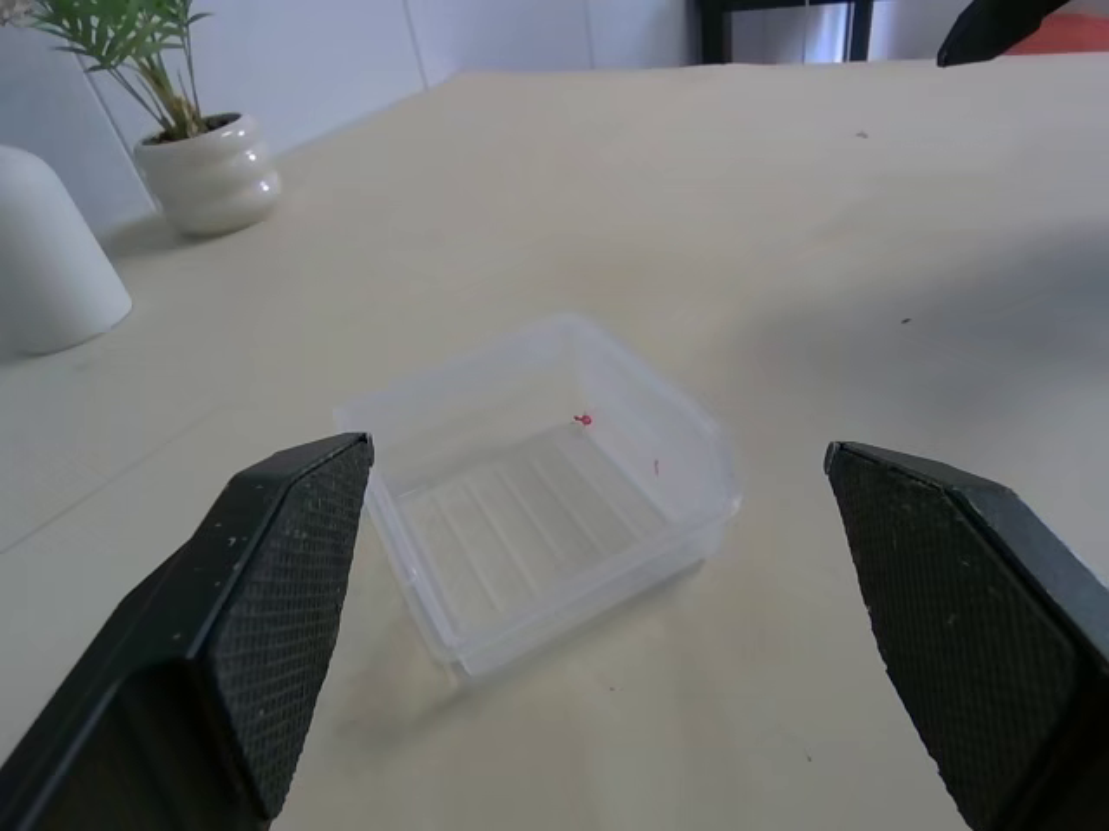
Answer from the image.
| the ribbed pot aperture needed | 0.099 m |
| farther of the box and the ribbed pot | The ribbed pot |
